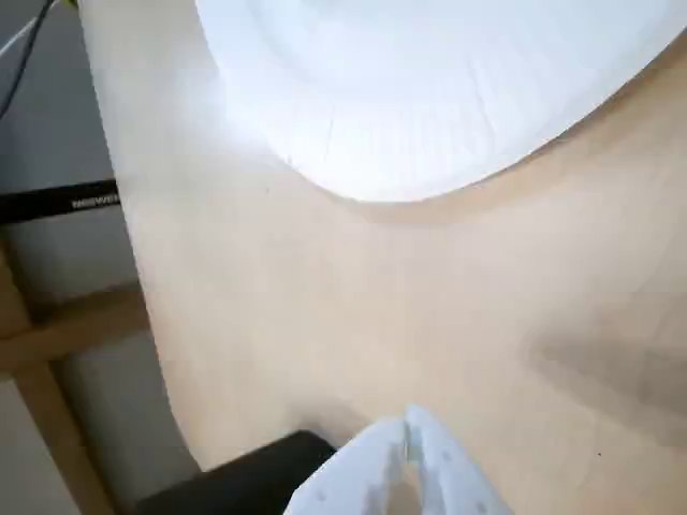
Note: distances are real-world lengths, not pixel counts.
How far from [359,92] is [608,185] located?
0.063 metres

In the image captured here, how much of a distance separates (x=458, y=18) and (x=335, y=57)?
37 millimetres

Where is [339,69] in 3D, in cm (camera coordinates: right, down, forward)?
(0.7, -6.0, 10.5)

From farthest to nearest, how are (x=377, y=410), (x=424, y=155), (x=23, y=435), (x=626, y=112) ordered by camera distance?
(x=23, y=435) > (x=377, y=410) > (x=424, y=155) > (x=626, y=112)

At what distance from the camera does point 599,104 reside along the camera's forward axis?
0.216 feet

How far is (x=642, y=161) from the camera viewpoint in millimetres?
66

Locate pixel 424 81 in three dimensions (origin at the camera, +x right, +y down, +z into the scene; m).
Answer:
(0.026, -0.047, 0.088)

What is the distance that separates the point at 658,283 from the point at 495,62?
5.3 centimetres

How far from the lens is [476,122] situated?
0.265 ft

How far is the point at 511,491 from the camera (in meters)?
0.105

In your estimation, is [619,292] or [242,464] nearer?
[619,292]

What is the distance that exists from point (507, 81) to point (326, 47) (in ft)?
0.179

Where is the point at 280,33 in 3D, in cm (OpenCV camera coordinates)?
(-1.0, -7.9, 11.9)

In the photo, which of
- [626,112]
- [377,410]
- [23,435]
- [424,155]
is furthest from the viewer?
[23,435]

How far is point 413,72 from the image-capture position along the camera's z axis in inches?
3.51

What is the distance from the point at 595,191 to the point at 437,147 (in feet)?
0.109

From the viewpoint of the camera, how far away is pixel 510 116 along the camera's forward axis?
0.076 m

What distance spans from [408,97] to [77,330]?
0.702 meters

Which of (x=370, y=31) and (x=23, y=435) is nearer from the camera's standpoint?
(x=370, y=31)

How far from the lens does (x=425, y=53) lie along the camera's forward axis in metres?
0.086

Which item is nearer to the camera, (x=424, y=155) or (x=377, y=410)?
(x=424, y=155)

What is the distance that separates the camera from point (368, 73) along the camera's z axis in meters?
0.099

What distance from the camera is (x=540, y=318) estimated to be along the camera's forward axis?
3.36 inches
